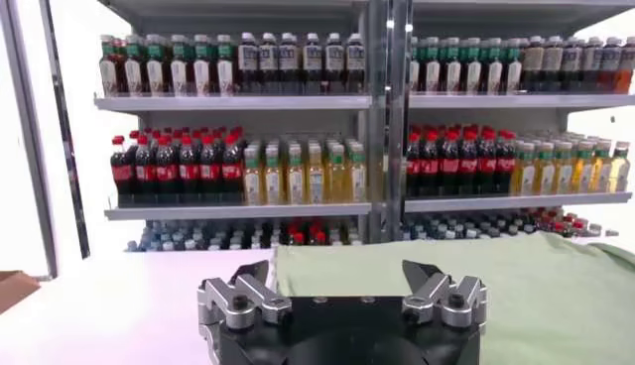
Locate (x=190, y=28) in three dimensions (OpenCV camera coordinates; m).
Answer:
(-0.521, -0.632, 1.300)

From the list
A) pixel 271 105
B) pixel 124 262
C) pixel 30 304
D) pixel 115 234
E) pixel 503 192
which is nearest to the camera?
pixel 30 304

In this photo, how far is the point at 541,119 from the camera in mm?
1520

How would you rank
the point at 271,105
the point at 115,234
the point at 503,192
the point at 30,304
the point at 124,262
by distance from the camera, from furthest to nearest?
the point at 115,234, the point at 503,192, the point at 271,105, the point at 124,262, the point at 30,304

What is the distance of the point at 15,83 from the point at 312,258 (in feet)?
5.930

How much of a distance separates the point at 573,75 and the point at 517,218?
585 mm

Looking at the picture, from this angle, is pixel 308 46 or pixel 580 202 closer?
pixel 308 46

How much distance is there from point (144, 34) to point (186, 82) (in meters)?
0.465

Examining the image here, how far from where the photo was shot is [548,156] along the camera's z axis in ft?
3.852

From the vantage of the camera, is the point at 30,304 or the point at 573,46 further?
the point at 573,46

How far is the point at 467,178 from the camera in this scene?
117.2 centimetres

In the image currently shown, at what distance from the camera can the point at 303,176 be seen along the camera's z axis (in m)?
1.120

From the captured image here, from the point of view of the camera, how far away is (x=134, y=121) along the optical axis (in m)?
1.385

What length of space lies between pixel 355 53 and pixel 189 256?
0.838 meters

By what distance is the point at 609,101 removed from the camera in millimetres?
1155

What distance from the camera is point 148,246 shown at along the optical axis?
1196 millimetres

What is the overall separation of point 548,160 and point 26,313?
1.450 meters

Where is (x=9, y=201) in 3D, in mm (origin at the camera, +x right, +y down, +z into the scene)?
(-1615, 84, 1676)

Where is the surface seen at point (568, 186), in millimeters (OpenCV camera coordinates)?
(924, 5, 1203)

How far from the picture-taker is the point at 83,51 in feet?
4.941

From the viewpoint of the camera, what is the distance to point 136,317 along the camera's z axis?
1.332ft

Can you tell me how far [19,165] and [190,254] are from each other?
5.564 ft
